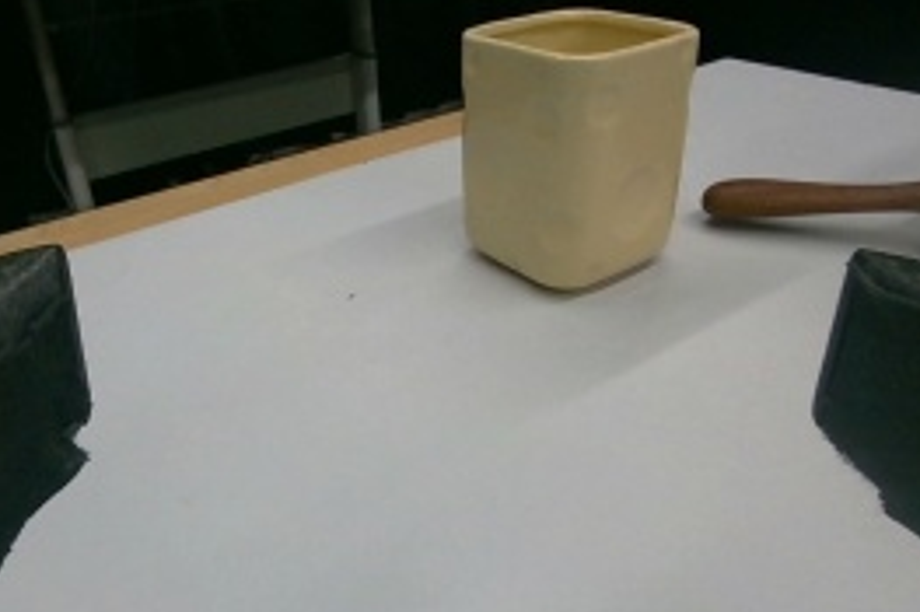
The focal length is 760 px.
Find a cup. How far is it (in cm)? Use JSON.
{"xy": [575, 75], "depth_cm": 29.5}
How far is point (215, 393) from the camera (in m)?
0.303
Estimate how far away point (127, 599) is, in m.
0.219
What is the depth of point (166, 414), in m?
0.292
